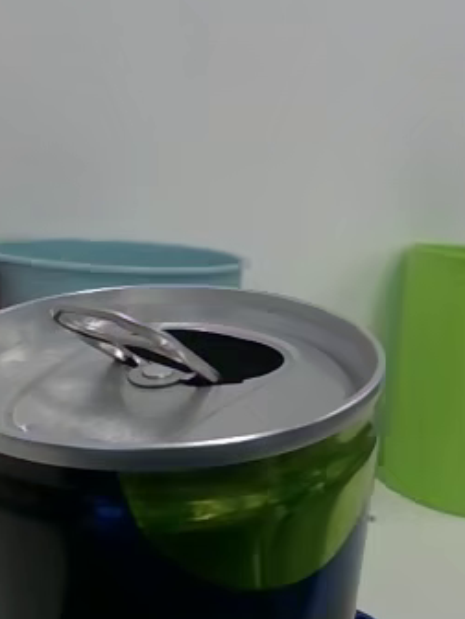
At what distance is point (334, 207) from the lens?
642mm

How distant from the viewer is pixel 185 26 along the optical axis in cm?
52.9

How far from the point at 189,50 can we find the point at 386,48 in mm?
189

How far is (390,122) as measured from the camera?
65.4cm

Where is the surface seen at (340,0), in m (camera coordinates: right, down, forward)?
(0.083, -0.240, 0.598)

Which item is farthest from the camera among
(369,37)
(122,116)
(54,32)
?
(369,37)

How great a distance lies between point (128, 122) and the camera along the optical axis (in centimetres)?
51.9

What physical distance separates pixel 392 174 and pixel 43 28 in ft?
1.09

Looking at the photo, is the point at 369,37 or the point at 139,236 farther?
the point at 369,37

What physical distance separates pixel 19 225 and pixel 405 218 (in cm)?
36.4

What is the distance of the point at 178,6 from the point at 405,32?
217 millimetres

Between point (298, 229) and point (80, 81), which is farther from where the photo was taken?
point (298, 229)

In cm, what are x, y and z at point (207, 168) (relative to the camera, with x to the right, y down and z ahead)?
(-2.0, -10.6, 56.3)

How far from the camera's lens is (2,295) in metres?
0.37

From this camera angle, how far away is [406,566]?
0.54m

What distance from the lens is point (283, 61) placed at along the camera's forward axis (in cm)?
58.0

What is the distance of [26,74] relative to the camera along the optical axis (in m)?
0.47

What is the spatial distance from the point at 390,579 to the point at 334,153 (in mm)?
344

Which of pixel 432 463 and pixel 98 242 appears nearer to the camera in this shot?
pixel 98 242

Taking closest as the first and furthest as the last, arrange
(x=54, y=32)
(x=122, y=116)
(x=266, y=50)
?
(x=54, y=32) → (x=122, y=116) → (x=266, y=50)

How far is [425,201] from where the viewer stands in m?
0.70

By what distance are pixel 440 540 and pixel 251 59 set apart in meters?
0.41

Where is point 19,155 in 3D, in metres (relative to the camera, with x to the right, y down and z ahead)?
(-0.141, -0.101, 0.481)
